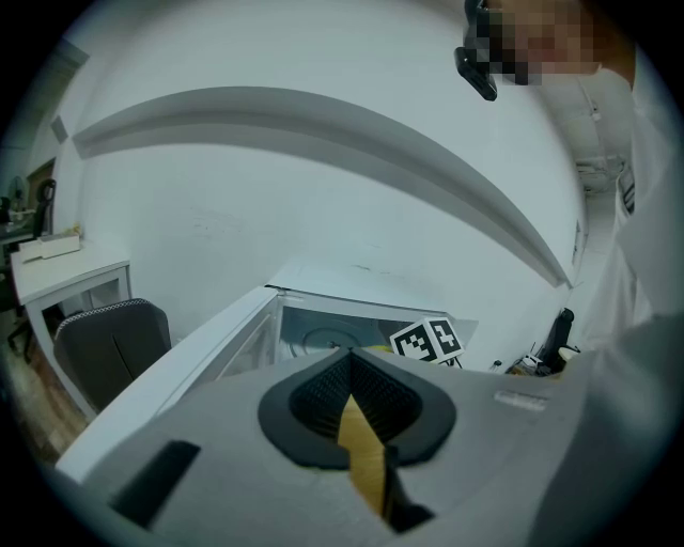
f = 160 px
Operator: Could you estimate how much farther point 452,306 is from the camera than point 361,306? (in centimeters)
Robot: 46.9
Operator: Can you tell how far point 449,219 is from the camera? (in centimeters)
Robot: 64.6
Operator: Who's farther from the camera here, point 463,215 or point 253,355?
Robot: point 463,215
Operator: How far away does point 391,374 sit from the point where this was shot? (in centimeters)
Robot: 7.2
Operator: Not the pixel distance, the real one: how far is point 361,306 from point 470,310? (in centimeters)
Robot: 87.0
